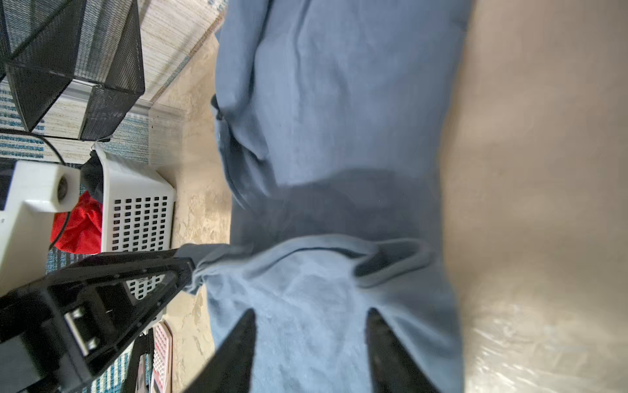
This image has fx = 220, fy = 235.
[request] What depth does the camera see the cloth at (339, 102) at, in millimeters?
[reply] 145 mm
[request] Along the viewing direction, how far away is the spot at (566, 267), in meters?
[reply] 0.094 m
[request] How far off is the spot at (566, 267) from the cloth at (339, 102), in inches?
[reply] 5.3 in
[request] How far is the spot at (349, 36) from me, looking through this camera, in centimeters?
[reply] 13.6 cm
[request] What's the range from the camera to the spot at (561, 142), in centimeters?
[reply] 9.5 cm
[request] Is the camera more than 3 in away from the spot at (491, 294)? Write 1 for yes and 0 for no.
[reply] 1
